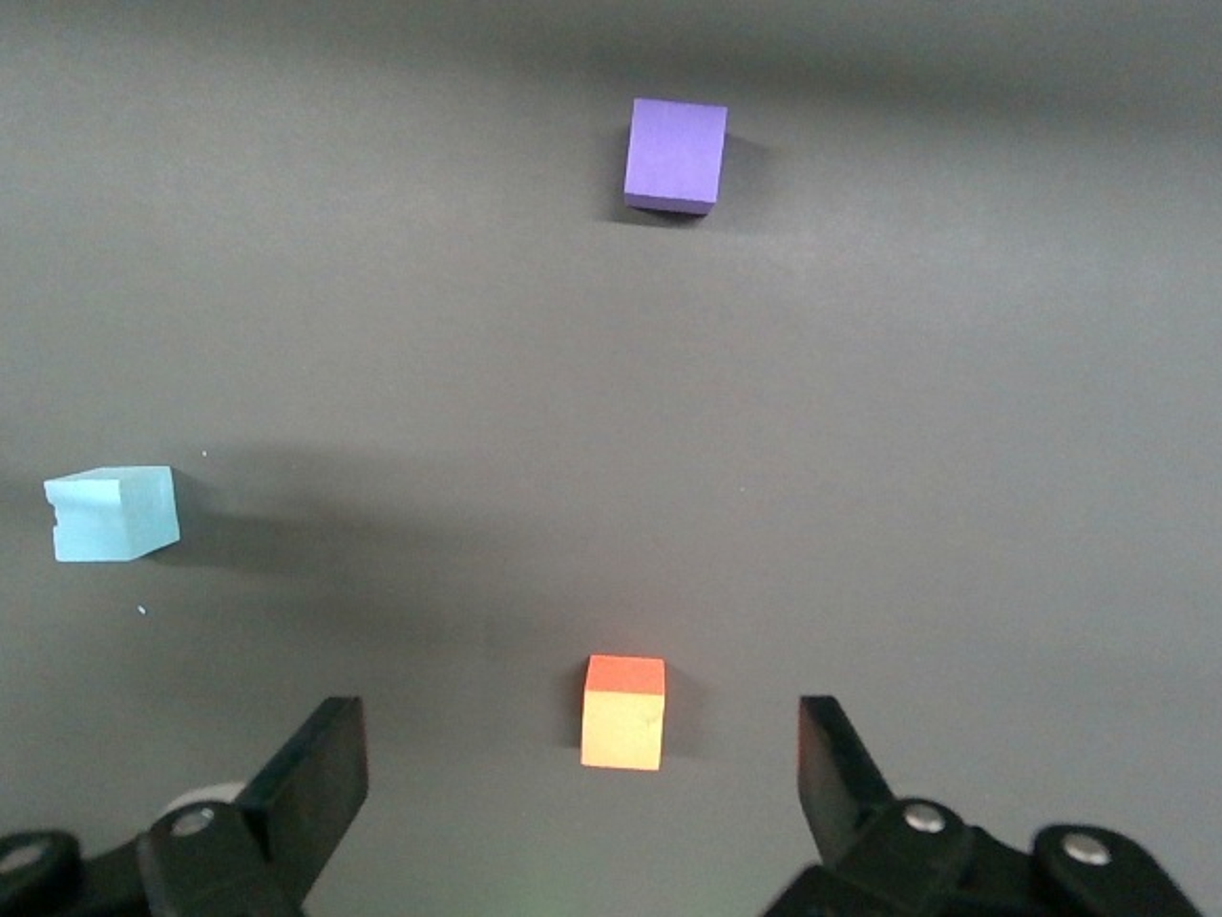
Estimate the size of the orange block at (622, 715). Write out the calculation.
True span ≈ 8.7 cm
Edges: (620, 769), (626, 655)
Apparent span = sqrt((626 - 620)^2 + (769 - 655)^2) = 114 px
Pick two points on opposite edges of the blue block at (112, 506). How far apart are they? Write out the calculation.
True span ≈ 7.0 cm
Edges: (108, 469), (118, 561)
Apparent span = sqrt((118 - 108)^2 + (561 - 469)^2) = 93 px
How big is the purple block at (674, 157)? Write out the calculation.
True span ≈ 7.1 cm
Edges: (669, 213), (681, 101)
Apparent span = sqrt((681 - 669)^2 + (213 - 101)^2) = 113 px
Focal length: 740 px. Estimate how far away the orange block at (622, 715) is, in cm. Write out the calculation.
Distance = focal length * true span / apparent span = 740 * 8.7 / 114 = 56.5 cm
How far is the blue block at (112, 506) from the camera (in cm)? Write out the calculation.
Distance = focal length * true span / apparent span = 740 * 7.0 / 93 = 55.7 cm
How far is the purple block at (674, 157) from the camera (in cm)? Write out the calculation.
Distance = focal length * true span / apparent span = 740 * 7.1 / 113 = 46.5 cm
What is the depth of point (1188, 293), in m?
0.537
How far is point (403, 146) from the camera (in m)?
0.541
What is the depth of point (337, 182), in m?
0.548
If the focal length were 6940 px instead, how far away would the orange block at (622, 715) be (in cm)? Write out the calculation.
Distance = focal length * true span / apparent span = 6940 * 8.7 / 114 = 529.6 cm
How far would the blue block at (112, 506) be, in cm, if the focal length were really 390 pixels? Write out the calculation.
Distance = focal length * true span / apparent span = 390 * 7.0 / 93 = 29.4 cm
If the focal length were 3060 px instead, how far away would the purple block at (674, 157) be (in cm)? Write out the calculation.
Distance = focal length * true span / apparent span = 3060 * 7.1 / 113 = 192.3 cm
